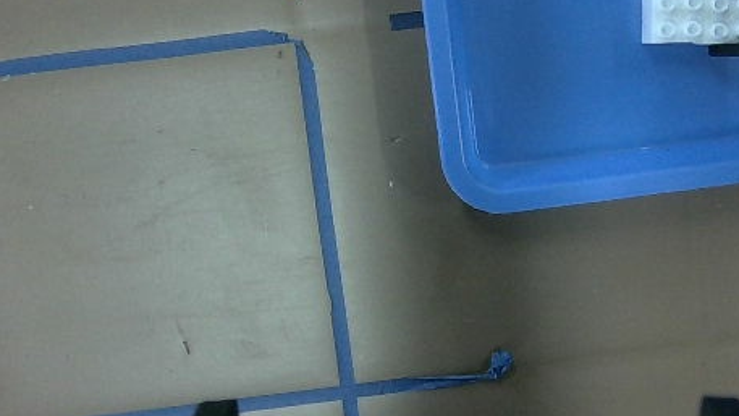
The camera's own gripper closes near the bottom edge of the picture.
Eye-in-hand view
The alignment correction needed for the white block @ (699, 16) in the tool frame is 15.8cm to the right and 9.6cm up.
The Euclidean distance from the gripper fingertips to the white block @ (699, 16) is 36.0cm.
